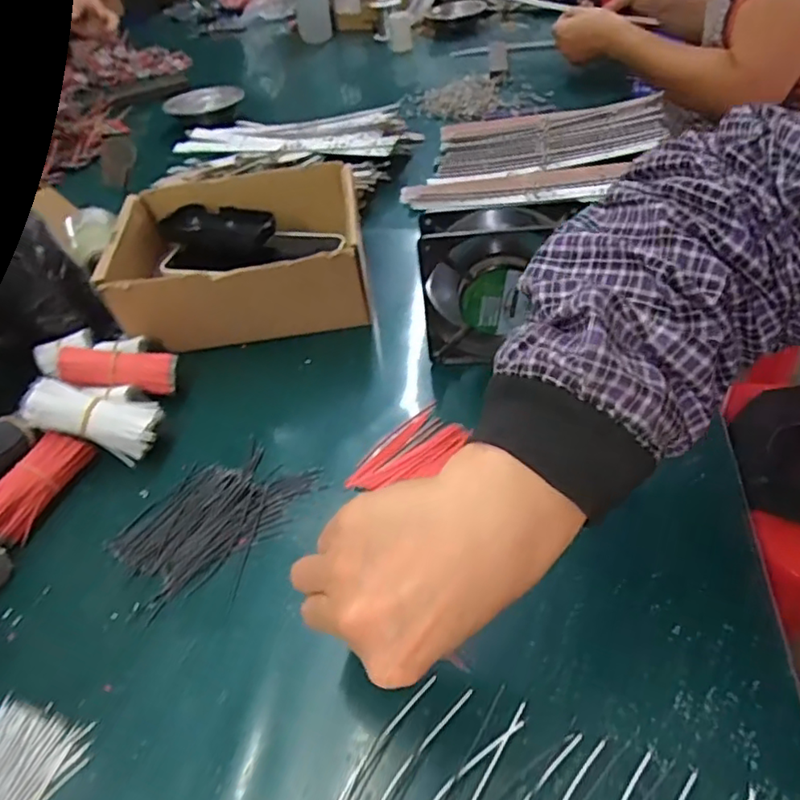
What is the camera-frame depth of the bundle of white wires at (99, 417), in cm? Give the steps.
Edges: (27, 390), (155, 440)
Actual size across the line of sight ≈ 10.1 cm
Size in the image = √((155 - 27)² + (440 - 390)²) = 137 px
Focal length ≈ 600 px
Depth = focal length × actual size / size in the image = 600 × 10.1 / 137 = 44.2 cm
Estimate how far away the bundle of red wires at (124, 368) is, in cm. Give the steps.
Edges: (56, 366), (176, 375)
Actual size across the line of sight ≈ 9.7 cm
Size in the image = √((176 - 56)² + (375 - 366)²) = 120 px
Depth = focal length × actual size / size in the image = 600 × 9.7 / 120 = 48.5 cm
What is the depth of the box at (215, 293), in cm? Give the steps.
Edges: (92, 280), (362, 239)
Actual size across the line of sight ≈ 25.8 cm
Size in the image = √((362 - 92)² + (280 - 239)²) = 273 px
Depth = focal length × actual size / size in the image = 600 × 25.8 / 273 = 56.7 cm
